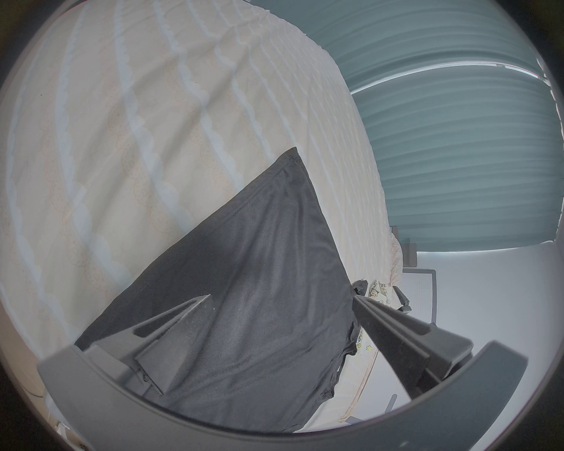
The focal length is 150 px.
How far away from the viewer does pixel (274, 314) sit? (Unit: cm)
19.9

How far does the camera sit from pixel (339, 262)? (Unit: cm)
34.7

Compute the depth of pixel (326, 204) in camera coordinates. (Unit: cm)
32.4

